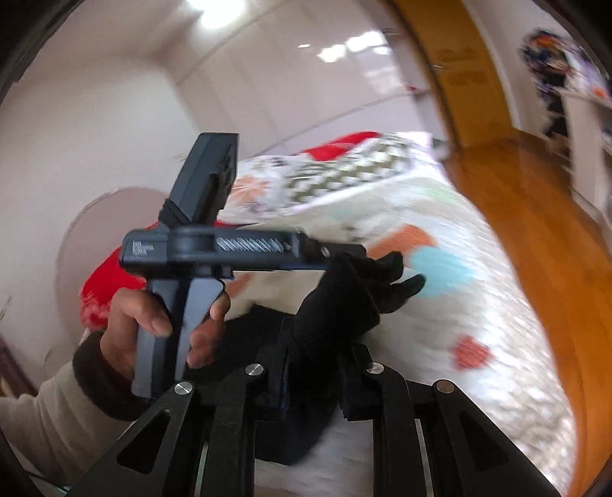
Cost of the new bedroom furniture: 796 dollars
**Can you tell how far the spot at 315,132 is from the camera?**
195.6 centimetres

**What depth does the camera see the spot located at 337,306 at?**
13.1 centimetres

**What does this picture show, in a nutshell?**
It shows a hand holding a black gripper device next to a bed with a patterned cover, with dark fabric in front, in a room with a wooden floor.

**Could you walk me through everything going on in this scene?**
A hand holds a black gripper device with a trigger-like handle beside a bed with a pale, patterned cover, and some dark fabric is bunched up near the middle of the view. Red and patterned fabrics lie farther back on the bed. Beyond it are a shiny wooden floor, a brown door and light-coloured walls.

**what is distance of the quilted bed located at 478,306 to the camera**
21.1 centimetres

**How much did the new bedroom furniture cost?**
The new bedroom furniture cost 796 dollars.

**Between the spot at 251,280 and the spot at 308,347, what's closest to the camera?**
the spot at 308,347

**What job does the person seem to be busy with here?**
handling dark fabric with a hand-held gripper

